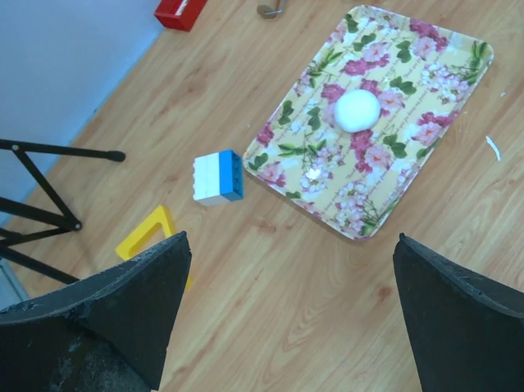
[request] Someone directly behind the camera, looking where it looks, wants to face the flowered tray near (344, 173). Should they turn left or right?
[reply] right
[request] Along the image's horizontal, which way should someone push the white-and-blue block near (219, 188) to move it toward the white dough, left or right?
[reply] right
[request] Which way would a fan aimed from the white-and-blue block near (219, 188) at the white dough push the air, right or left as seen by the camera?
[reply] right
[request] Which vertical rule-of-thirds line is the flowered tray near (344, 173) nearer to: right or left?
[reply] right
